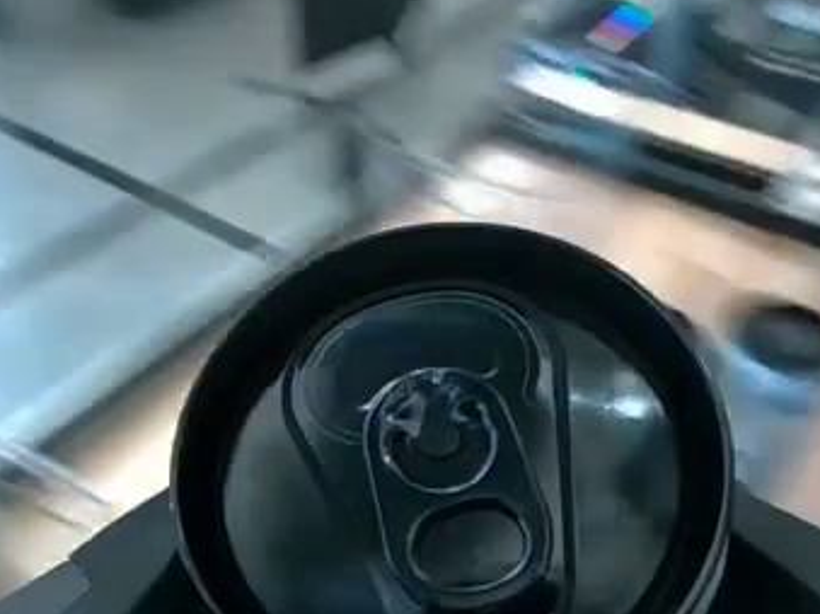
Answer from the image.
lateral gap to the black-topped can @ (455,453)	0.003 m to the left
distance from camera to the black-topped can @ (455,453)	0.081 m
